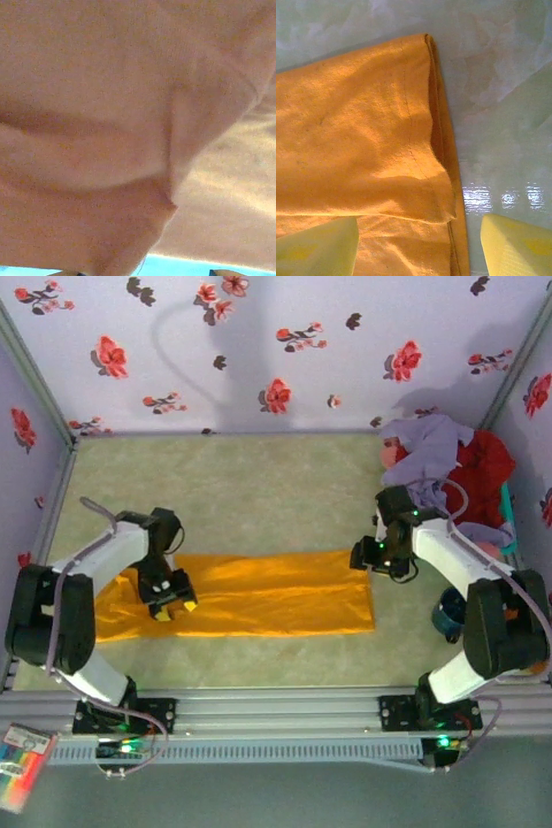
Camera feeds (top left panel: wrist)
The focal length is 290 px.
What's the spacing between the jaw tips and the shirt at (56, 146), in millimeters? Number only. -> 50
